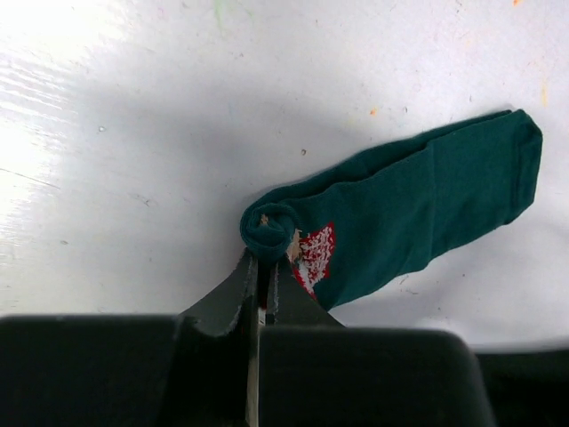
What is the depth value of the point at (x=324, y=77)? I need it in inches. 6.4 in
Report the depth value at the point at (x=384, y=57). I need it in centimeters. 17.2 cm
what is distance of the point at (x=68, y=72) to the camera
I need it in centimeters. 12.2 cm
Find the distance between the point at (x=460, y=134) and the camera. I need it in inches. 8.1 in
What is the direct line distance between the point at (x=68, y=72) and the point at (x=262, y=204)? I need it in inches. 3.6 in
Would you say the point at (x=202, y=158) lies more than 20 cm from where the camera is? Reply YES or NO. NO
